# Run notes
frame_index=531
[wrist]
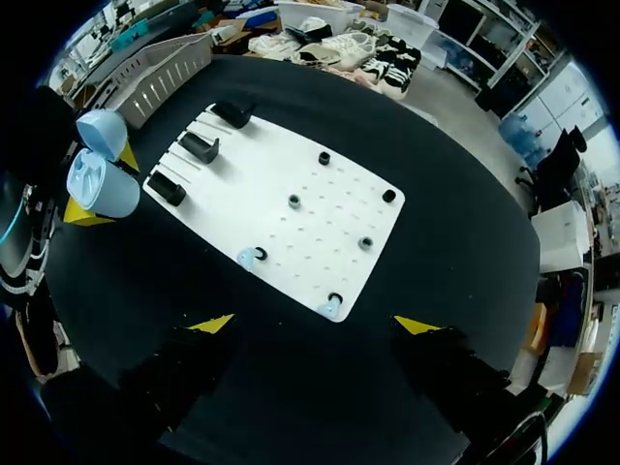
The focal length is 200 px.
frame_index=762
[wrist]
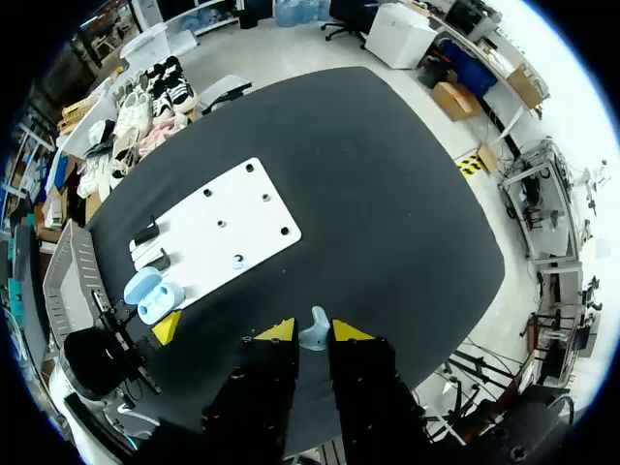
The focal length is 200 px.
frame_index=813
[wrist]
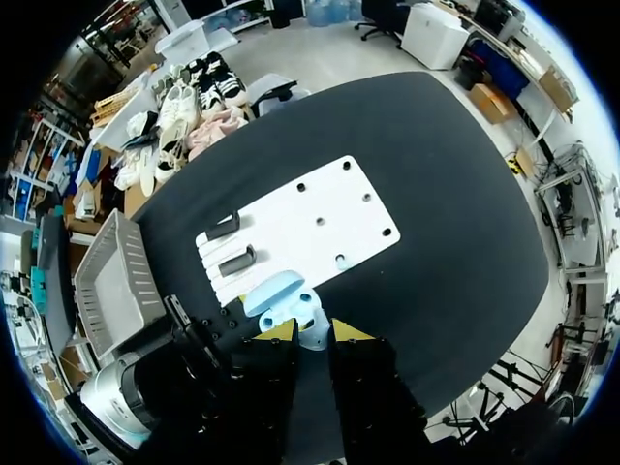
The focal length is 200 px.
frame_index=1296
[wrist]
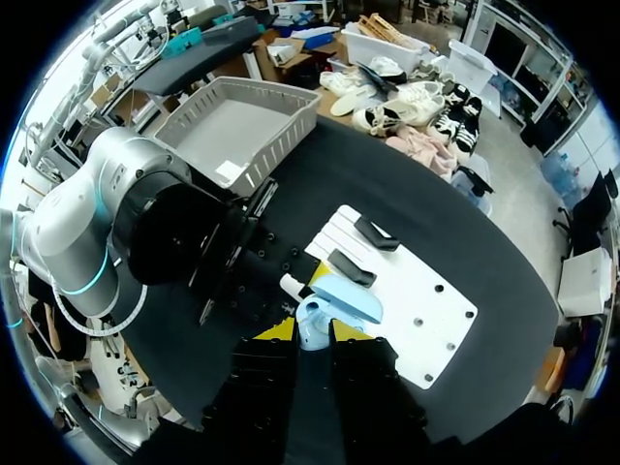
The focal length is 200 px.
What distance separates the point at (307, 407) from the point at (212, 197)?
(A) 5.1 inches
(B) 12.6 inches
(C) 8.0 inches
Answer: B
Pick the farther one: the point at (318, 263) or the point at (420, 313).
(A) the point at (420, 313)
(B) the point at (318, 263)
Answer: A
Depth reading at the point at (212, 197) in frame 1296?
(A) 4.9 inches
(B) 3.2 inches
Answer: A
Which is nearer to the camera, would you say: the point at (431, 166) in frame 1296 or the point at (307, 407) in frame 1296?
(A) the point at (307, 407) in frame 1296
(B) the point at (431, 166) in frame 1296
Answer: A
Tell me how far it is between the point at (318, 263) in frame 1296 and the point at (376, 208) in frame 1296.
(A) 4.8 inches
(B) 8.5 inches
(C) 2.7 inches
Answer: B
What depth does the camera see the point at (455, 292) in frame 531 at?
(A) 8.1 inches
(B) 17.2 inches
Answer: A
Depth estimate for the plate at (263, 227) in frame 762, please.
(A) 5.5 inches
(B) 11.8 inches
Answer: B
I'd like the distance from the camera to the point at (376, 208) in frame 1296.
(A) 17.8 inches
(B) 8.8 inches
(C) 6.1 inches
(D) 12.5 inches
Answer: D
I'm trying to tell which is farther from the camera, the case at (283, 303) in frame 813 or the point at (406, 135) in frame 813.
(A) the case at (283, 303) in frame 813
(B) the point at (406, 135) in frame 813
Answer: B
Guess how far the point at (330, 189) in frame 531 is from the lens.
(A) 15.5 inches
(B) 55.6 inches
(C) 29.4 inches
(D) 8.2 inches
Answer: D
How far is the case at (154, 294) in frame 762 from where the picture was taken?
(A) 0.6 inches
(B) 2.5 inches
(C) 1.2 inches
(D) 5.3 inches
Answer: D
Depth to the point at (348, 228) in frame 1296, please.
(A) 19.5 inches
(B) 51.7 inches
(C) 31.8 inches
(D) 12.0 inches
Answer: D
